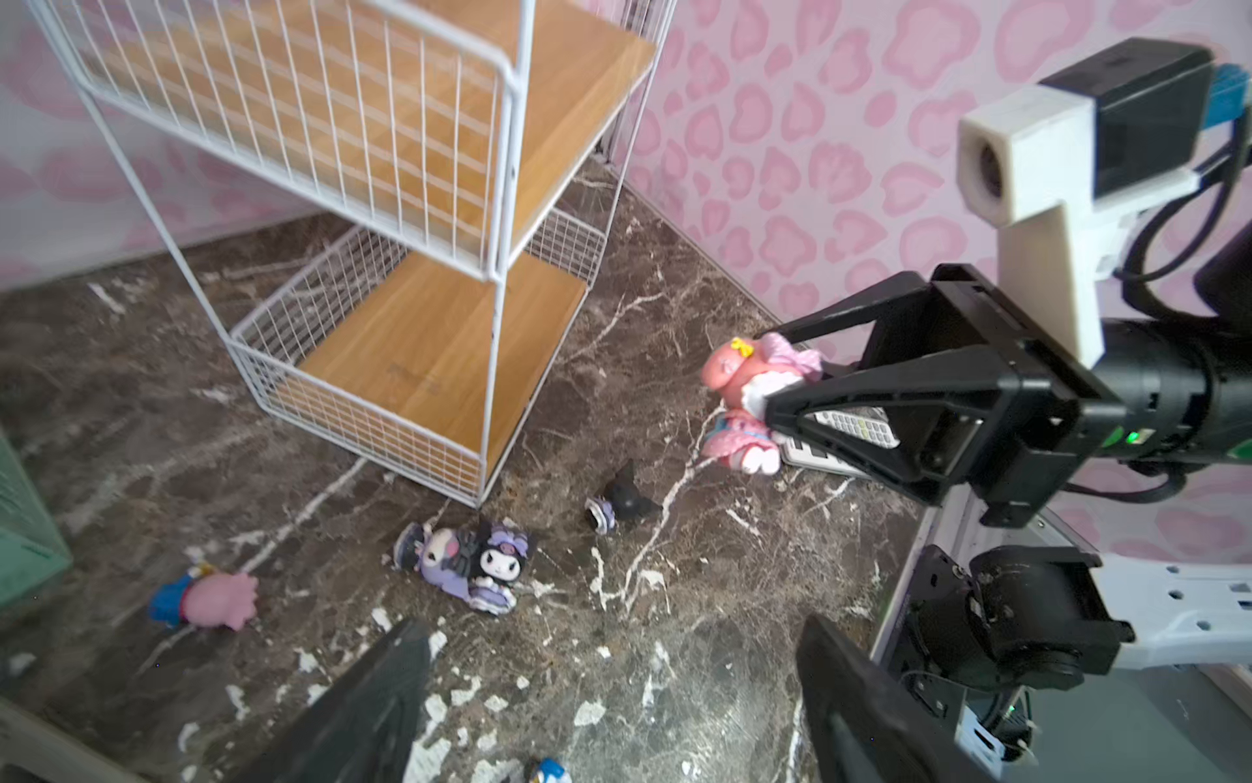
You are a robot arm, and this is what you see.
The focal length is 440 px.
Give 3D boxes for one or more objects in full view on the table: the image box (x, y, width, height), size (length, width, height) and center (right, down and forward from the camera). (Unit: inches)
small black figurine: [467, 520, 62, 96], [2.2, 1.5, 1.4], [-3.9, 5.1, 13.2] in
purple black figurine: [393, 519, 136, 97], [3.6, 2.1, 1.4], [-4.9, 4.8, 13.0] in
small black figurine: [585, 459, 75, 75], [2.3, 1.8, 1.2], [-0.4, 3.7, 15.7] in

